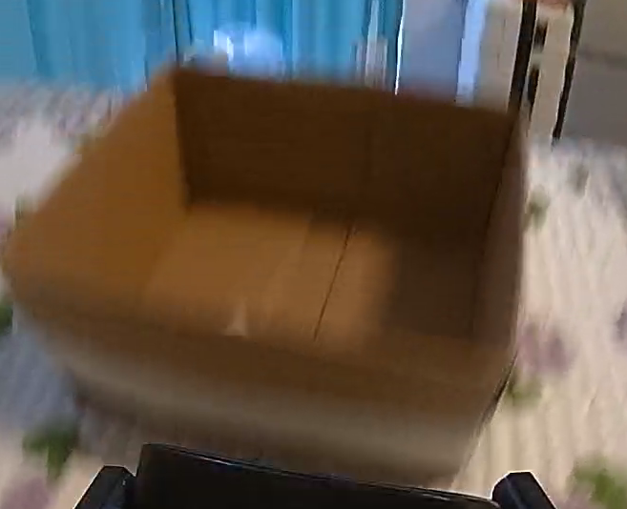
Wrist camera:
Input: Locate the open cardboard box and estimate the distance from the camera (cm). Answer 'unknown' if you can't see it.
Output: (281, 289), 35.6 cm
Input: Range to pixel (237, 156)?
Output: About 38.4 cm.
